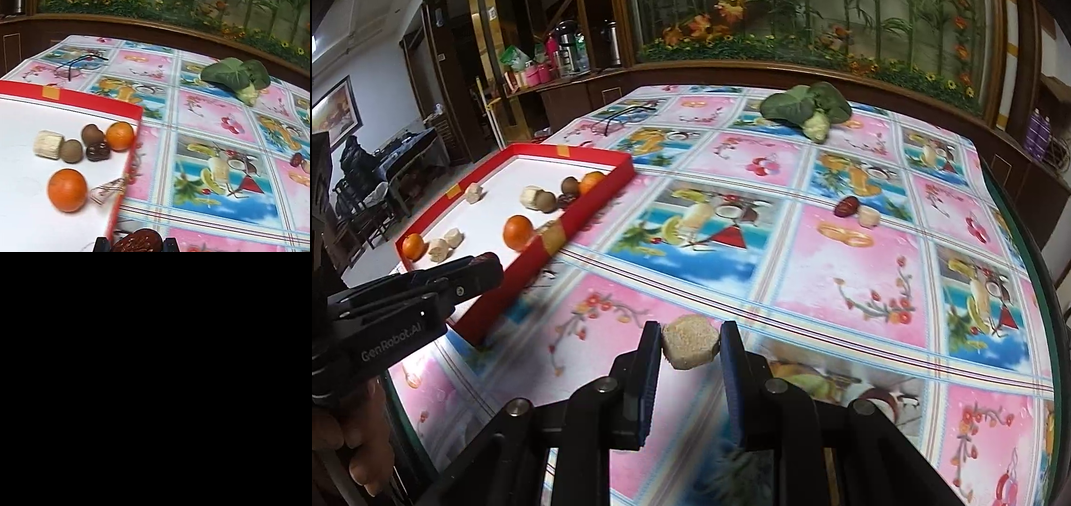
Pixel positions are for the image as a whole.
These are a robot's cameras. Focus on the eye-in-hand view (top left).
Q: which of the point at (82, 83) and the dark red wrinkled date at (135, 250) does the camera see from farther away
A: the point at (82, 83)
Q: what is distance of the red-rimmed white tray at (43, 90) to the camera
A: 30.1 cm
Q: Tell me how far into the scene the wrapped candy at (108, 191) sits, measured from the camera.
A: 18.1 cm
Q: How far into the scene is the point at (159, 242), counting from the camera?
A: 11.0 cm
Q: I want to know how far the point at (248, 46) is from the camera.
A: 125.3 cm
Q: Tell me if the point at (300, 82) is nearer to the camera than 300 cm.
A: yes
